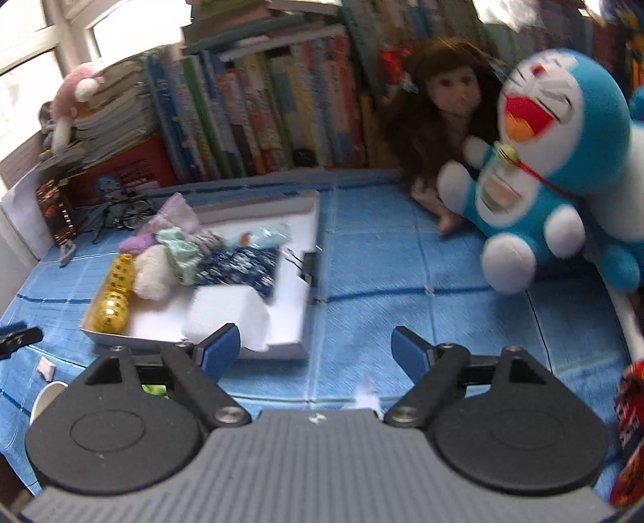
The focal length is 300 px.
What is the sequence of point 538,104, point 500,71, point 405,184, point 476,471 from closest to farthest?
point 476,471, point 538,104, point 500,71, point 405,184

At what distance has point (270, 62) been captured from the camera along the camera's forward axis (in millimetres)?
419

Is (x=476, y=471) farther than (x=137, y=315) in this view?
No

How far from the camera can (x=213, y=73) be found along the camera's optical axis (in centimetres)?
41.7

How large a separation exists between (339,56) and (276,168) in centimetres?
24.4

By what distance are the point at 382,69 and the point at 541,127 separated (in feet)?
0.925

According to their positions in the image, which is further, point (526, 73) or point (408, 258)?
point (408, 258)

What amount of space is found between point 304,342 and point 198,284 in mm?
151

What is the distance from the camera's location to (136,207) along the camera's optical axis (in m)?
0.517

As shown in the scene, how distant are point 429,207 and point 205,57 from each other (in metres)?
0.430

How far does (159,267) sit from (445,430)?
1.200 feet

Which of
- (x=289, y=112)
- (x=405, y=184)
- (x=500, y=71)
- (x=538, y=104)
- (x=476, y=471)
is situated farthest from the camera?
(x=289, y=112)

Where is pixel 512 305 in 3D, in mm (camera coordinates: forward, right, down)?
(251, 194, 50)

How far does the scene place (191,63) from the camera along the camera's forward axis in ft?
1.309

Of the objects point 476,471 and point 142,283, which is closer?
point 476,471

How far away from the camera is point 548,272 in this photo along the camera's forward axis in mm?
261

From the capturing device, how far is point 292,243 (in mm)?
373

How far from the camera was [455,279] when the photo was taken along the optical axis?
291mm

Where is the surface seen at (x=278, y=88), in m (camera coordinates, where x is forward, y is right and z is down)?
(0.452, -0.068, -0.286)

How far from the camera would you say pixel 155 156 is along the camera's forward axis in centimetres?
48.6

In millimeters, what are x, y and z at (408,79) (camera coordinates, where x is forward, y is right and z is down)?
(325, 116, -227)

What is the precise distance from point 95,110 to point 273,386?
596mm

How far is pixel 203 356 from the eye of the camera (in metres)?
0.095
